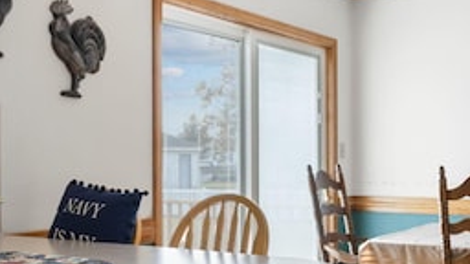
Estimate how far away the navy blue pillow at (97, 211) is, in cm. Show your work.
Endpoints: (56, 209), (138, 222)
True size ~ 28.8 cm
Size in pixels = sqrt((138 - 56)**2 + (222 - 209)**2) = 83 px
Focal length ~ 700 px
Distance = focal length * true size / size in pixels = 700 * 28.8 / 83 = 242.9 cm
